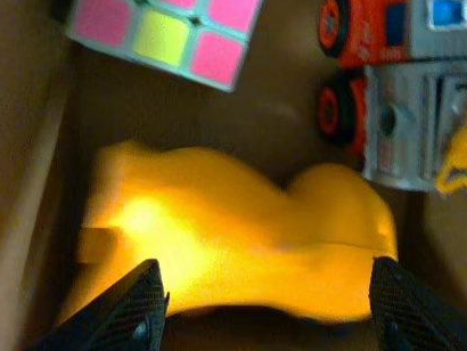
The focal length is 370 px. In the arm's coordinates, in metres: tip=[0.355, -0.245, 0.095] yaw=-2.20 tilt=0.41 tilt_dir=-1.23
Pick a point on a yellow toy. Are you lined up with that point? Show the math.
Yellow toy: at (255, 244)
Spot straight below the gripper: (244, 229)
Gap right in the picture ≈ 0.004 m
Gap up in the picture ≈ -0.006 m
Picture right, in the arm's axes = (cos(yaw), sin(yaw)) = (cos(-2.20), sin(-2.20)) = (-0.589, -0.808)
Picture up, in the arm's axes = (-sin(yaw), cos(yaw)) = (0.808, -0.589)
Move = gap right × picture right + gap up × picture up = 0.004 × (-0.589, -0.808) + (-0.006) × (0.808, -0.589) = (-0.007, 0.000) m
New position = tip + move = (0.355, -0.245) + (-0.007, 0.000) = (0.348, -0.245) m
Distance to move = √((-0.007)² + 0.000²) = 0.007 m
Lined up (within 0.02 m)? 0.007 < 0.02, so yes
